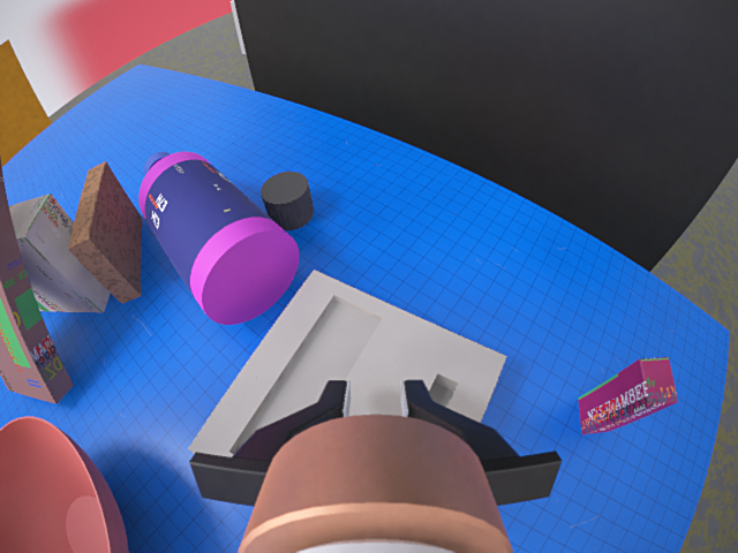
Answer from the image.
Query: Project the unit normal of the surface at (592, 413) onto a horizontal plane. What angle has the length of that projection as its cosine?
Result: 0 deg
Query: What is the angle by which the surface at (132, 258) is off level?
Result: 90 deg
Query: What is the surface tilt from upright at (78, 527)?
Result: 90 deg
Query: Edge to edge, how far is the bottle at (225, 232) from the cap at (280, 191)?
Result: 1.1 centimetres
